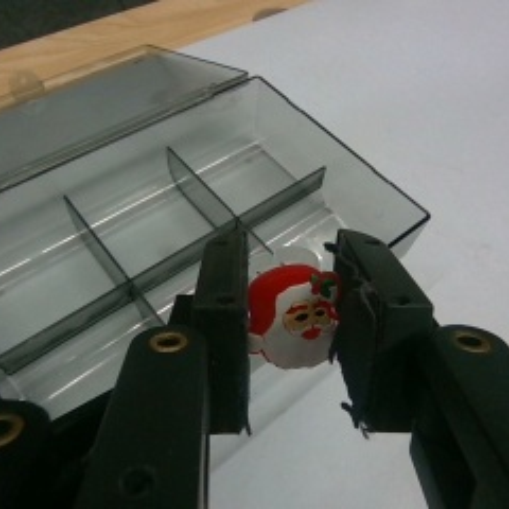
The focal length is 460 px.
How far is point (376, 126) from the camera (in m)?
0.304
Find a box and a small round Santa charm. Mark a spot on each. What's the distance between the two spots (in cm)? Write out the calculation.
Box: pixel (68, 187), depth ≈ 22.1 cm
Small round Santa charm: pixel (293, 291), depth ≈ 8.5 cm
Difference across the image ≈ 10.2 cm
Depth difference = 22.1 - 8.5 = 13.6 cm
Straight-line distance = sqrt(difference across the image^2 + depth difference^2) = sqrt(10.2^2 + 13.6^2) = 17.0 cm
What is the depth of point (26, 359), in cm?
18.9
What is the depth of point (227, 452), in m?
0.185
